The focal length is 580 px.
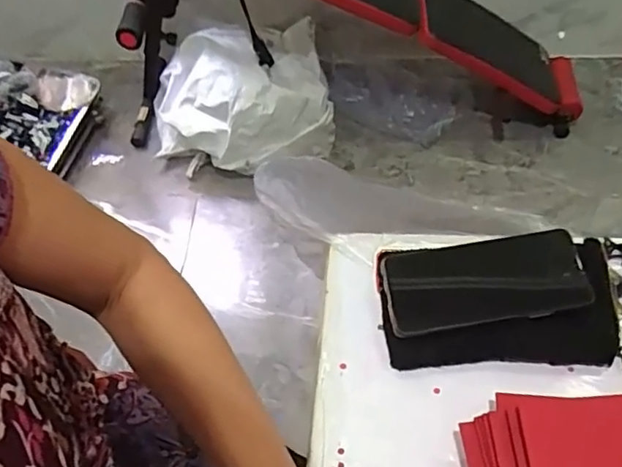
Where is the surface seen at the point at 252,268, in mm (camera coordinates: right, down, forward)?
(-158, 97, 1571)

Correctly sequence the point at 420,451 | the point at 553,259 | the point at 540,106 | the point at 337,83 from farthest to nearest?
the point at 337,83 > the point at 540,106 > the point at 553,259 > the point at 420,451

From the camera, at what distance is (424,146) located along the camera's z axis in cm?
171.2

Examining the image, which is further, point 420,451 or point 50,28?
point 50,28

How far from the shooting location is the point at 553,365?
45.4 cm

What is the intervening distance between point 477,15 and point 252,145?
0.768 metres

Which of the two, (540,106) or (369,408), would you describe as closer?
(369,408)

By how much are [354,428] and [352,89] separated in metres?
1.487

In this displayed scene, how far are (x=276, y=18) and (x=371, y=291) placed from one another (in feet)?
4.631

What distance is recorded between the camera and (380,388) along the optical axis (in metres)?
0.458

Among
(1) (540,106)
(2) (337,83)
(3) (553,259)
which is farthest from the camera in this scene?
(2) (337,83)

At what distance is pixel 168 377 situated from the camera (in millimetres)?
358

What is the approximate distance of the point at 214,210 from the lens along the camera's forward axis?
5.542 feet

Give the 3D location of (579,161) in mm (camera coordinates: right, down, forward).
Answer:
(760, -202, 1613)

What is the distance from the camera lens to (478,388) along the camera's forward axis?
448 mm

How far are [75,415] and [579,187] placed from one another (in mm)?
1476

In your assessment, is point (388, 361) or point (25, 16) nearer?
point (388, 361)

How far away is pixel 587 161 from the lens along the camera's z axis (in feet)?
5.249

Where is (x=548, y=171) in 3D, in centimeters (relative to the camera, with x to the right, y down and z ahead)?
(65.1, -16.7, 156.2)

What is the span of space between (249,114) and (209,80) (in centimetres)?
14.0

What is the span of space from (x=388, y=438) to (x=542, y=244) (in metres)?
0.208

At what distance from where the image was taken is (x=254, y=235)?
1.611m

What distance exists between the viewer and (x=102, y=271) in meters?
0.352
